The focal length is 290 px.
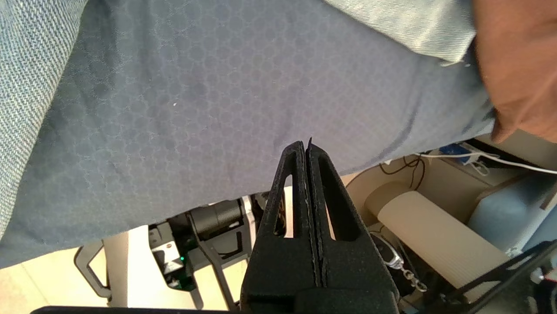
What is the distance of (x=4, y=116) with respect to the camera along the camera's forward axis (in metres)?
0.095

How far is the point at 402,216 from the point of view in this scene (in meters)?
1.243

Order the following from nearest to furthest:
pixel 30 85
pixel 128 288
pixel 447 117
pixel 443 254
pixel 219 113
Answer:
1. pixel 30 85
2. pixel 219 113
3. pixel 447 117
4. pixel 128 288
5. pixel 443 254

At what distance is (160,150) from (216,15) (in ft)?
0.247

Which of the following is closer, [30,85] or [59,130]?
[30,85]

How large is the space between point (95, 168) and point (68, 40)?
67 millimetres

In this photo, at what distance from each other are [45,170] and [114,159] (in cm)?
2.8

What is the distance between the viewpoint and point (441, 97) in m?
0.260

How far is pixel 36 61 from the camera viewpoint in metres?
0.090

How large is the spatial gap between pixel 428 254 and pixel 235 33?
49.79 inches

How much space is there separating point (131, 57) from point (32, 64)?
3.7 centimetres

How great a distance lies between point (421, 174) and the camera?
4.935 ft

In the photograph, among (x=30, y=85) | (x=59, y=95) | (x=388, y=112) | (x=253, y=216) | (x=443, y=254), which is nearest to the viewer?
(x=30, y=85)

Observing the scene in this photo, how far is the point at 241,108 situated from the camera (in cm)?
16.6

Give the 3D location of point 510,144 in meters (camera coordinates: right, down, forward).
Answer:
(0.996, -0.052, 1.202)

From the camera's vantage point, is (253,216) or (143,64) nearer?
(143,64)

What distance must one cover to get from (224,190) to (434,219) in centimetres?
123.6

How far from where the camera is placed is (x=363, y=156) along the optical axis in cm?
27.2

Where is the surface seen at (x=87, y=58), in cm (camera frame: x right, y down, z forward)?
(-7.8, -4.0, 11.6)

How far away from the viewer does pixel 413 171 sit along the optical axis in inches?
57.44

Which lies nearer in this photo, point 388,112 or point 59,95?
point 59,95

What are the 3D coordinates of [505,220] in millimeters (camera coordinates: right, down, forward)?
(967, 269, 1189)

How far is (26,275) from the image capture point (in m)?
0.751
